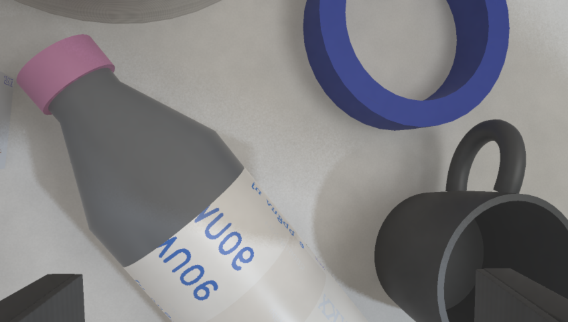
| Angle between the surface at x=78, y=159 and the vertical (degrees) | 38° |
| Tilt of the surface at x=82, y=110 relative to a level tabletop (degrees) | 27° |
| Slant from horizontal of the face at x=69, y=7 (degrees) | 90° |
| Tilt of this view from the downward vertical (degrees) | 15° |
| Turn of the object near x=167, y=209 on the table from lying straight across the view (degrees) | 51° |
